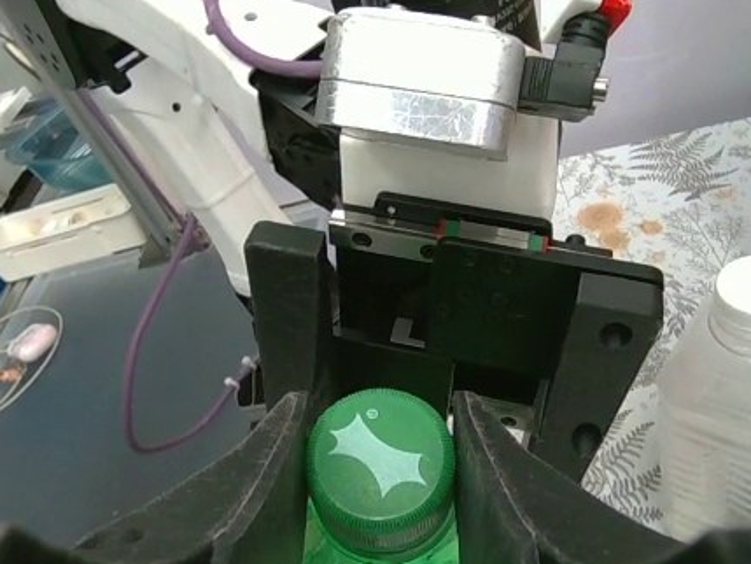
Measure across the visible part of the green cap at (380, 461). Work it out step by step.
Physical size ≈ 3.0 cm
Endpoints: (380, 389), (380, 554)
Size in the image = 554 - 389 = 165 px
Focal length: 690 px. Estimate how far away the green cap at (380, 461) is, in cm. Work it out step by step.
Distance = focal length · physical size / size in the image = 690 · 3.0 / 165 = 12.5 cm
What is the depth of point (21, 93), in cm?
131.4
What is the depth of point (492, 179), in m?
0.184
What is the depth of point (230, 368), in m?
0.727
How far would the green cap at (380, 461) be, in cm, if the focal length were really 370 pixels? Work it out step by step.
Distance = focal length · physical size / size in the image = 370 · 3.0 / 165 = 6.7 cm
